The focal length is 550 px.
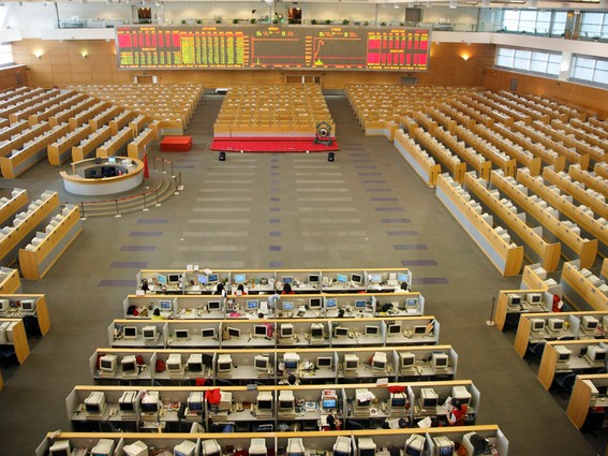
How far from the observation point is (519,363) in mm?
12211

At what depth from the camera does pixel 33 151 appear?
23.7 meters

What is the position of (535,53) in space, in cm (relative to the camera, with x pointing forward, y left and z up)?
(3691, -1546, 1167)

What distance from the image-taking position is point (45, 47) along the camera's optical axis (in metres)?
38.3

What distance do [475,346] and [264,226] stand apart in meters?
8.39

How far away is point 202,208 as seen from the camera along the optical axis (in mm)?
20077

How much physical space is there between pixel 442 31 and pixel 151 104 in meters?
20.3

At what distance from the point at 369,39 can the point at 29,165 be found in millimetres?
22499

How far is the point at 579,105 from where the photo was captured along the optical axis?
3168cm

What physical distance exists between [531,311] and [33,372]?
11.4 m

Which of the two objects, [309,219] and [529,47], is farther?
[529,47]

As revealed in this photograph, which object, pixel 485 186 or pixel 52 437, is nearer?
pixel 52 437

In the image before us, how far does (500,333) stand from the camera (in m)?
13.3

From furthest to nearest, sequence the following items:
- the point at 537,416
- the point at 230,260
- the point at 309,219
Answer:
the point at 309,219 > the point at 230,260 > the point at 537,416

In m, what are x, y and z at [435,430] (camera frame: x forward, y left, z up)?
(8.87, -2.12, -3.26)

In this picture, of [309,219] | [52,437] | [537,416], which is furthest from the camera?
[309,219]

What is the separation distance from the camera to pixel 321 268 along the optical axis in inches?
625

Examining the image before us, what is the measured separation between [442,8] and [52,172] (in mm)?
30387

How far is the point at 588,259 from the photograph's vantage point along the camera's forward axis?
1557cm

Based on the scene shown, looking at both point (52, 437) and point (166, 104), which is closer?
point (52, 437)

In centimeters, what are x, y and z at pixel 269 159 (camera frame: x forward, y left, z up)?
(2615, 164, 327)

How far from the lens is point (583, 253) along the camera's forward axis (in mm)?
15485

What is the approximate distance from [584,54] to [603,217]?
1597cm
